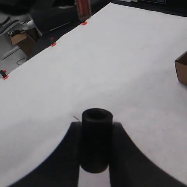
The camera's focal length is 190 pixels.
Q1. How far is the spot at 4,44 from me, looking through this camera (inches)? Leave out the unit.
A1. 114.0

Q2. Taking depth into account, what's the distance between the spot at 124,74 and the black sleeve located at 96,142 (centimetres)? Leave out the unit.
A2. 33.1

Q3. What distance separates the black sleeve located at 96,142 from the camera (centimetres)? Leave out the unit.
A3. 9.9

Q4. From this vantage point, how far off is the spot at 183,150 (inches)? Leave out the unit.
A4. 10.4

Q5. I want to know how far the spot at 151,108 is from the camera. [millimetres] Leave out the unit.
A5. 329

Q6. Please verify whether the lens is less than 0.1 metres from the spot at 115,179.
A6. Yes.

